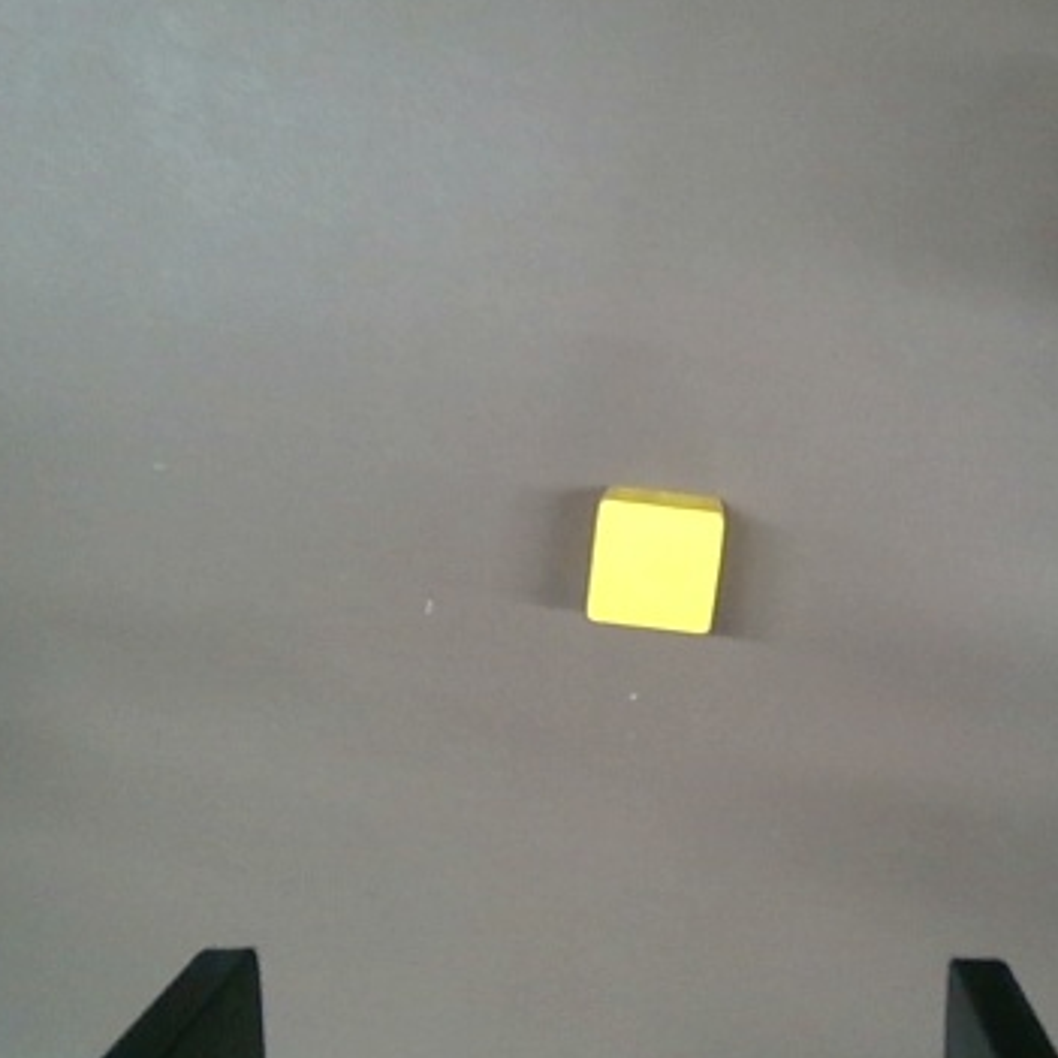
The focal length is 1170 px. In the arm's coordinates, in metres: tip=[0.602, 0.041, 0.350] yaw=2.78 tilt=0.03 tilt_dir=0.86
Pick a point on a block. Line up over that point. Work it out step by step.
Block: at (658, 565)
Going straight down, the gripper lands at: (665, 602)
Gap right in the picture ≈ -0.003 m
Gap up in the picture ≈ 0.015 m
Picture right, in the arm's axes = (cos(yaw), sin(yaw)) = (cos(2.78), sin(2.78)) = (-0.935, 0.354)
Picture up, in the arm's axes = (-sin(yaw), cos(yaw)) = (-0.354, -0.935)
Move = gap right * picture right + gap up * picture up = -0.003 * (-0.935, 0.354) + 0.015 * (-0.354, -0.935) = (-0.003, -0.015) m
New position = tip + move = (0.602, 0.041) + (-0.003, -0.015) = (0.599, 0.026) m
Length of the move = sqrt((-0.003)^2 + (-0.015)^2) = 0.015 m
Lined up to begin with (within 0.02 m)? 0.015 < 0.02, so yes
